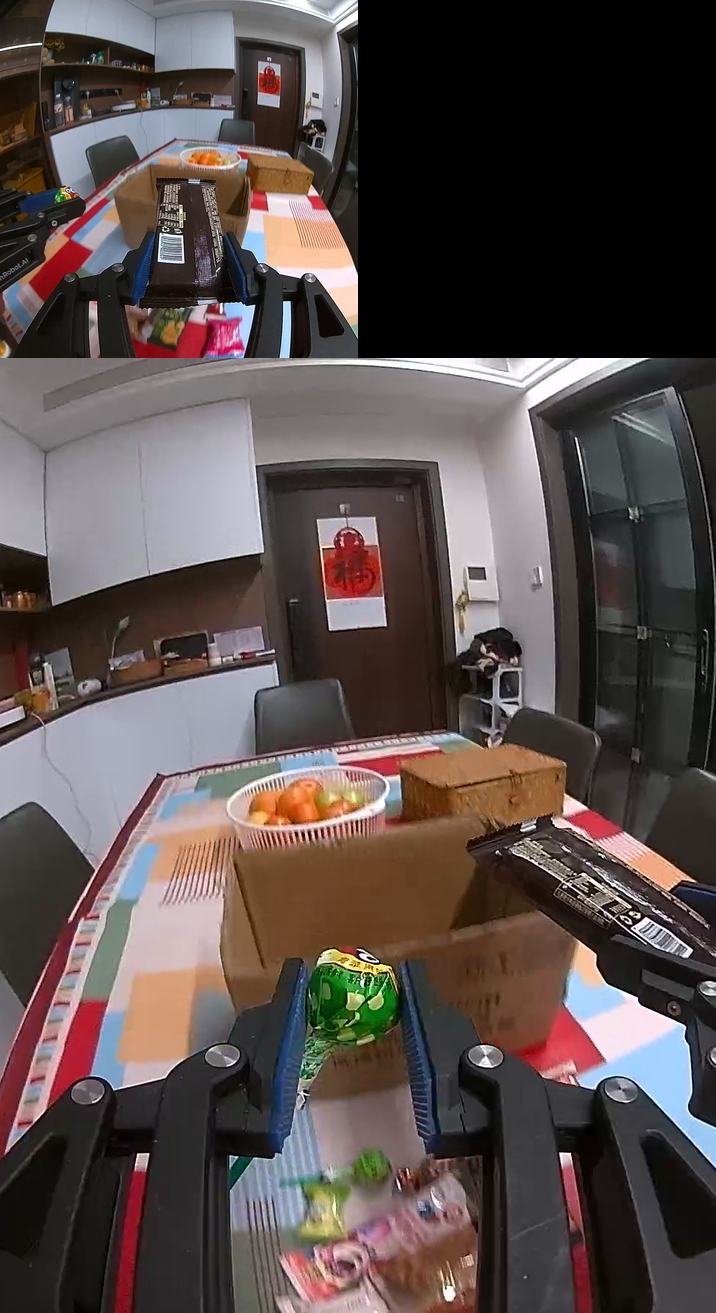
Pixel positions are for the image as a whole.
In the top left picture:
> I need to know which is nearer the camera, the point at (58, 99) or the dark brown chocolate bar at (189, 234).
dark brown chocolate bar at (189, 234)
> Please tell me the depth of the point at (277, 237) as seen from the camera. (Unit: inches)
13.9
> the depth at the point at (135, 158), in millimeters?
1124
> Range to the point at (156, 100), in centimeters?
227.5
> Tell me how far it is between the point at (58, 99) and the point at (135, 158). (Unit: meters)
0.697
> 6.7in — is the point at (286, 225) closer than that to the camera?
no
